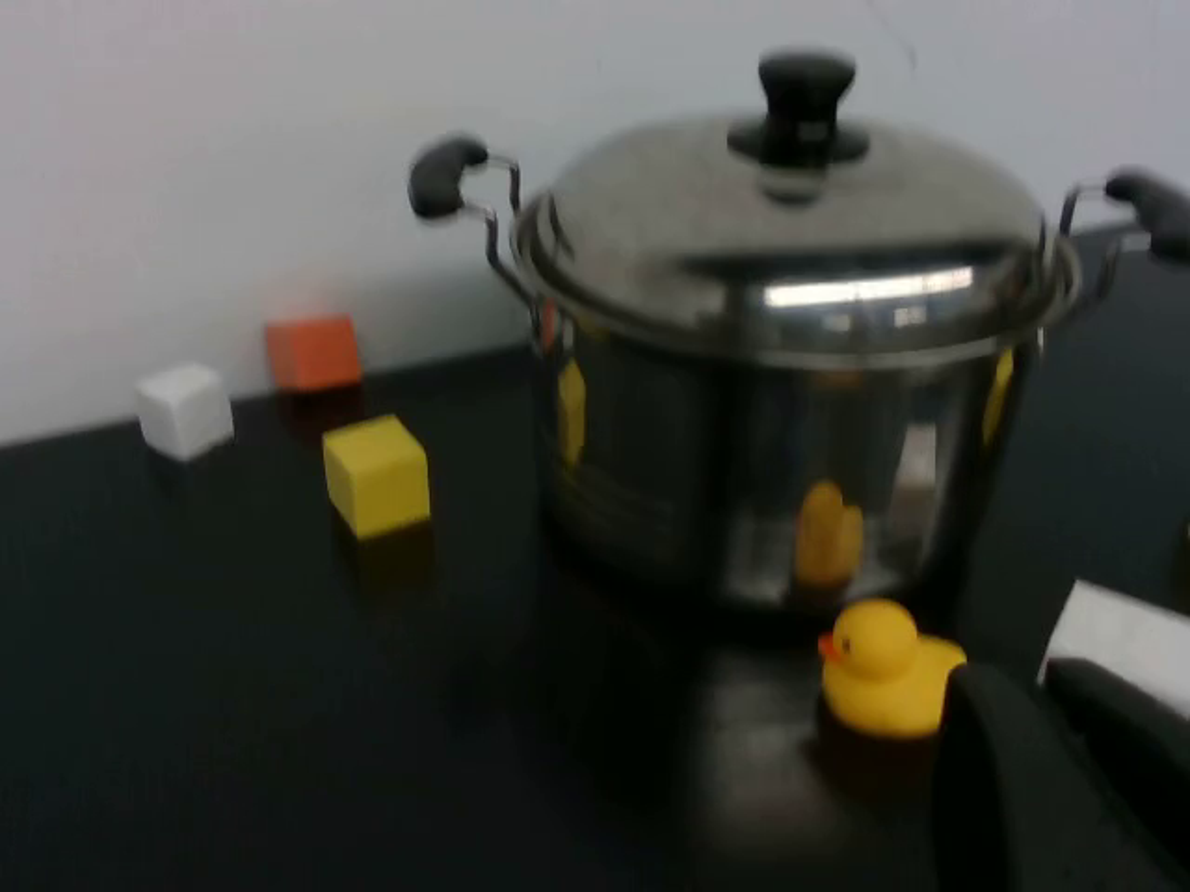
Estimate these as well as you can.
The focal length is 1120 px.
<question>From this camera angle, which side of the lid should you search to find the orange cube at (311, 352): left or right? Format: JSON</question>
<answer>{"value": "left"}</answer>
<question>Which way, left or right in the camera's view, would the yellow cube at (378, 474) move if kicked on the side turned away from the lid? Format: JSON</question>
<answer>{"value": "right"}</answer>
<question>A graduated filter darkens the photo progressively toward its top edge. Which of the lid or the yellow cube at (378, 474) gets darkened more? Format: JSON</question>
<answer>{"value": "the lid"}</answer>
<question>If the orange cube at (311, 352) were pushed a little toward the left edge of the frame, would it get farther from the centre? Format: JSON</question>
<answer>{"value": "yes"}</answer>
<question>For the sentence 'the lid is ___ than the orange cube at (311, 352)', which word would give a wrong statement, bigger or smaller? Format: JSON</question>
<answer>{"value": "smaller"}</answer>
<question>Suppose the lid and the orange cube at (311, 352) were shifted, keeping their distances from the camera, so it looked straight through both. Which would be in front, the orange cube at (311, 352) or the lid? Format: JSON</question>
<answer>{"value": "the lid"}</answer>
